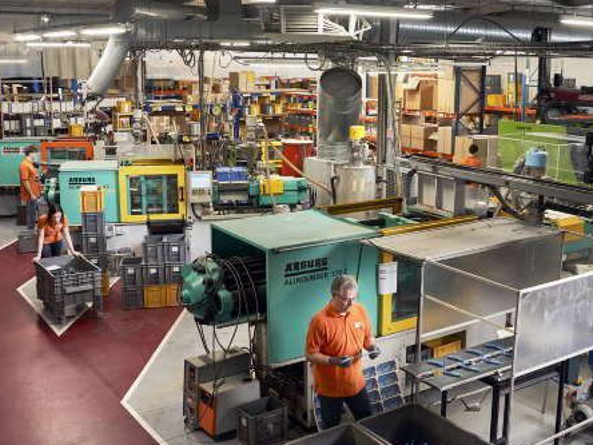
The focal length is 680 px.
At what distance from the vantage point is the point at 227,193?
45.1ft

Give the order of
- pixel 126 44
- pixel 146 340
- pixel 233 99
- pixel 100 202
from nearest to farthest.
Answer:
pixel 146 340, pixel 100 202, pixel 126 44, pixel 233 99

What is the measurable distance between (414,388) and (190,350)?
3.44 m

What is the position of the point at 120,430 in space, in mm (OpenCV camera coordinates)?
(-1606, 1928, 6596)

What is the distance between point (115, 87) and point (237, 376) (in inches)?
664

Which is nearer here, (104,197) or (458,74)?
(104,197)

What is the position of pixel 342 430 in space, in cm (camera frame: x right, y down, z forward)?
(37, 161, 528)

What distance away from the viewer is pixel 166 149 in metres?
13.9

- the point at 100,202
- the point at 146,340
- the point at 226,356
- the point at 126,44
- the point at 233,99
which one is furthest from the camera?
the point at 233,99

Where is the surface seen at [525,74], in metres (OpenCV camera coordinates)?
(5.43, -3.52, 15.46)

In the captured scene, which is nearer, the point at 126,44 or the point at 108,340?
the point at 108,340

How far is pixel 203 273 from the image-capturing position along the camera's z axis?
5881 millimetres

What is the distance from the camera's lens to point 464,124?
52.3 ft

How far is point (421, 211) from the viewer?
732 cm

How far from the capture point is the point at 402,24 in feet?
41.6

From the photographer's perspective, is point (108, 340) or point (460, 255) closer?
point (460, 255)

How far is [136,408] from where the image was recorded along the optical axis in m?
7.01

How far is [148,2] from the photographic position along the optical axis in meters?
14.9

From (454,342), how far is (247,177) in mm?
8207

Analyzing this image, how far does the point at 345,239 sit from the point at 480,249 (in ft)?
4.15

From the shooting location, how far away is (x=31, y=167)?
41.7 ft

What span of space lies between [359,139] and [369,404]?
14.4 feet

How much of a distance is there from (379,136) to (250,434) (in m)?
4.82
